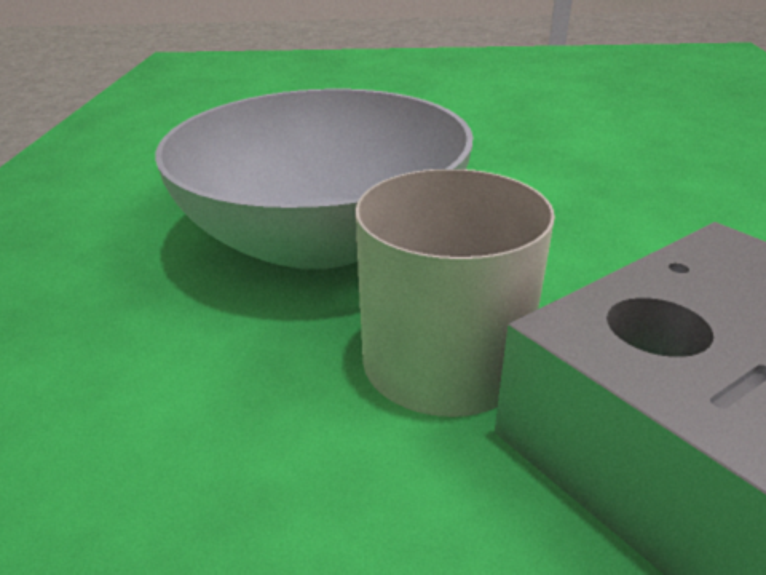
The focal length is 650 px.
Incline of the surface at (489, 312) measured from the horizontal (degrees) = 89°
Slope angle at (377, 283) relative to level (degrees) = 89°
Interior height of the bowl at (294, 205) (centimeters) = 6.0 centimeters
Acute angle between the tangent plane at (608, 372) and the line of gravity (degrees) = 90°
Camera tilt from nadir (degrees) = 56°
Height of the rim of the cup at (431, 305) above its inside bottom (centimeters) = 7.2 centimeters
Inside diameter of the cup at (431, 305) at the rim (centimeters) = 7.6 centimeters
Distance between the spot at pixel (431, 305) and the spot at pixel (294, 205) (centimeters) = 9.0 centimeters
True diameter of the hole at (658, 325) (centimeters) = 3.4 centimeters
